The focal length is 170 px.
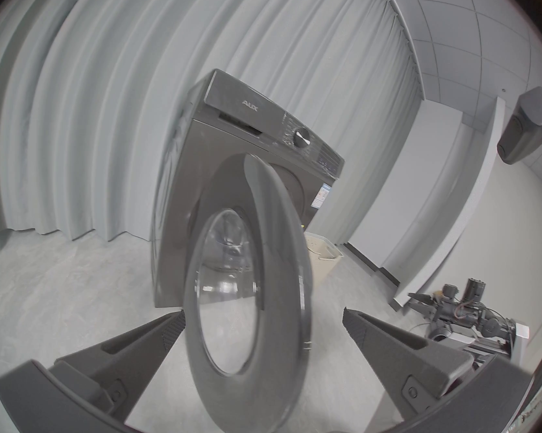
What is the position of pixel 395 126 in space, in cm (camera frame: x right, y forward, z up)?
(155.4, 169.8, 114.3)

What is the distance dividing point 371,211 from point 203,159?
8.939 feet

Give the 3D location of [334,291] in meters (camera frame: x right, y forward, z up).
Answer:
(0.564, 1.347, -0.647)

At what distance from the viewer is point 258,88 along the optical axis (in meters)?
0.77

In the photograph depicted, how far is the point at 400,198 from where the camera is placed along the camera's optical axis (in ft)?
7.17

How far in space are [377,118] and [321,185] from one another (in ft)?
4.77

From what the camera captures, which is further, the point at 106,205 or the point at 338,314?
the point at 338,314

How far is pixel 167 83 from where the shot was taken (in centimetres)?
54.3

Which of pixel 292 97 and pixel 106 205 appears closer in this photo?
pixel 106 205

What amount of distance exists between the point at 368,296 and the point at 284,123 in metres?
1.84

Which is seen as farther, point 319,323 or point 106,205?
point 319,323

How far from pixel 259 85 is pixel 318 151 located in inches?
22.23

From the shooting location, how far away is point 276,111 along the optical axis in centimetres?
40.9

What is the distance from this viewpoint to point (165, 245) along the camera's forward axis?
1.425ft

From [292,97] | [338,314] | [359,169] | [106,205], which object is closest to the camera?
[106,205]

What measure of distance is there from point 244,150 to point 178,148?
0.17 m

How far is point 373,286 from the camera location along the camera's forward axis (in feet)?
5.99

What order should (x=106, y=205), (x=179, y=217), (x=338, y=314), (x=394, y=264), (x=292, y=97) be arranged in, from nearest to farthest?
(x=179, y=217), (x=106, y=205), (x=292, y=97), (x=338, y=314), (x=394, y=264)

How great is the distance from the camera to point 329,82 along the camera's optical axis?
936 millimetres

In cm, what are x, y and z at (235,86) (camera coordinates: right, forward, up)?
(-7.4, 32.3, 29.7)

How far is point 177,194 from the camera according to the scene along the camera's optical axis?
386 mm

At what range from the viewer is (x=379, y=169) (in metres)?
1.96

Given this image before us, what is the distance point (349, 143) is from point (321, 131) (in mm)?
410
